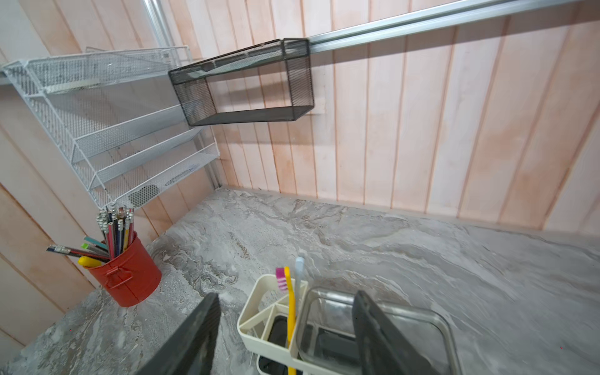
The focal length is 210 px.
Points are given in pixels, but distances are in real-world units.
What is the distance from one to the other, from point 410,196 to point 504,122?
214 mm

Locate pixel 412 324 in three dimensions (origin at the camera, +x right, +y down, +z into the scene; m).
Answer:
(0.140, 0.146, 0.234)

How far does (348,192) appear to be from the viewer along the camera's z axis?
0.609 meters

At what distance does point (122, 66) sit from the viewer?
47.9 cm

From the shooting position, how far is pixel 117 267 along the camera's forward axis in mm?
402

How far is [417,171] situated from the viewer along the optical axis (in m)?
0.492

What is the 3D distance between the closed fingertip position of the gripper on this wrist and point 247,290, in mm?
374

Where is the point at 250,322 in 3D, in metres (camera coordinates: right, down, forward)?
(-0.046, 0.159, 0.259)

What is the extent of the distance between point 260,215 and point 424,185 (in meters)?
0.436

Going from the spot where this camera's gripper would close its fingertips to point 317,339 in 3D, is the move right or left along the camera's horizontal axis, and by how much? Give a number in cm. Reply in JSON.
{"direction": "right", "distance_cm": 3.4}

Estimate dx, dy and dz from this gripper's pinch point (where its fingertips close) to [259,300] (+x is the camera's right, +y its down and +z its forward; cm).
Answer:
(-3.9, 9.7, 19.3)

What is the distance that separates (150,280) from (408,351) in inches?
21.43

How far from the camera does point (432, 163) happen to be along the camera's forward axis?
468 millimetres

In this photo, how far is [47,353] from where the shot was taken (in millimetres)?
393

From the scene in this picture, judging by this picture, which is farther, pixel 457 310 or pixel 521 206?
pixel 521 206

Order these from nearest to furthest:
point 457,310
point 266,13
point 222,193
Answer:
1. point 457,310
2. point 266,13
3. point 222,193

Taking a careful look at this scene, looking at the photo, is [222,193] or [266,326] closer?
[266,326]

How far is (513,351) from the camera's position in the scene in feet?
0.917

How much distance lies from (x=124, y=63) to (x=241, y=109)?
0.291m

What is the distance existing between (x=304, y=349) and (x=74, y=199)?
595mm

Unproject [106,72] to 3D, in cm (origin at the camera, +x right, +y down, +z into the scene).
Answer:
(-39.4, -22.7, 45.3)

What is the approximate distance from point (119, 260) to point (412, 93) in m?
0.664

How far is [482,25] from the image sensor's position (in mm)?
347

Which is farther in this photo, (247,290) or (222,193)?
(222,193)

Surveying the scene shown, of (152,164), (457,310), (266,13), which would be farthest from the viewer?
(152,164)

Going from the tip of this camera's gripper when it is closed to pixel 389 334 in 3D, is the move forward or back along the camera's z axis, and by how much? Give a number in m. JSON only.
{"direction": "back", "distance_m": 0.028}

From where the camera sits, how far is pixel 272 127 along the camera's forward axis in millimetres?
643
